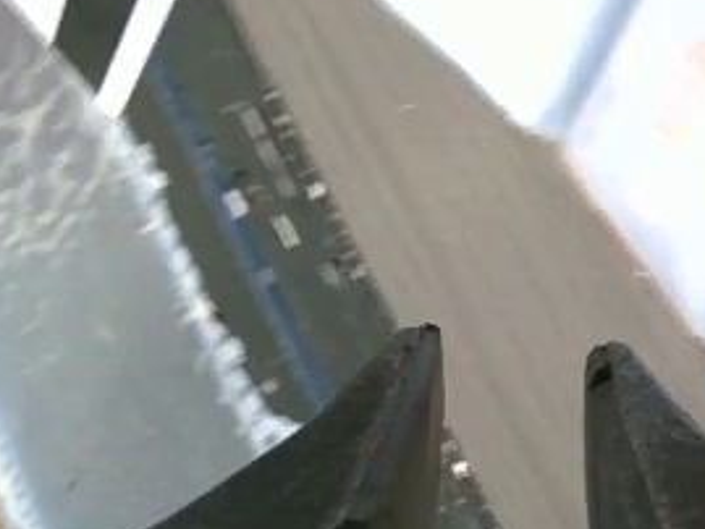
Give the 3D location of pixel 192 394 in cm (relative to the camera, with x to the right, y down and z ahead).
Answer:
(-6.5, 5.4, 49.7)

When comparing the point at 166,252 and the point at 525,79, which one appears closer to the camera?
the point at 525,79

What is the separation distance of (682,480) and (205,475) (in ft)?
1.424

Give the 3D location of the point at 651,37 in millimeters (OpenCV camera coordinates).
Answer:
(61, -46, 225)

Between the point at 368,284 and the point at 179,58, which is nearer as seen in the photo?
the point at 368,284

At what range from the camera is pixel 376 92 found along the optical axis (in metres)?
0.336

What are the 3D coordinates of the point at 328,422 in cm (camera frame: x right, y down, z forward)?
(-0.2, 1.5, 11.2)

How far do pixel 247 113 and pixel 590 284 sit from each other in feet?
0.545

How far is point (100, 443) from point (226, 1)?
29.8 centimetres

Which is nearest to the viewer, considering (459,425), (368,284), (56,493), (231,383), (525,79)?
(525,79)

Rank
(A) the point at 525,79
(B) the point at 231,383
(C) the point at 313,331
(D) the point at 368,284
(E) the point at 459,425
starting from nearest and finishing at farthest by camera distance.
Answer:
(A) the point at 525,79, (E) the point at 459,425, (D) the point at 368,284, (C) the point at 313,331, (B) the point at 231,383

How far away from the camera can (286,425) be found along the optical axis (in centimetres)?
43.1

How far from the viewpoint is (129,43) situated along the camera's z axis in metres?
0.197

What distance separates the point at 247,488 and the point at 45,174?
0.503 m

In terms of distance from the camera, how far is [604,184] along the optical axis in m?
0.247

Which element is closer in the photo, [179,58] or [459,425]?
[459,425]

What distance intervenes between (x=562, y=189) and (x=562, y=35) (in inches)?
1.82

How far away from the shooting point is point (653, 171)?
23.1 centimetres

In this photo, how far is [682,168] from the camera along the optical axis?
223 mm

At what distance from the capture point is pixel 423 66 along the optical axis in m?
0.313

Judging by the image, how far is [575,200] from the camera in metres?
0.276

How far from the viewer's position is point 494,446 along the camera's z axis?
1.095ft

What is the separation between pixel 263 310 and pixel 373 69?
0.121m
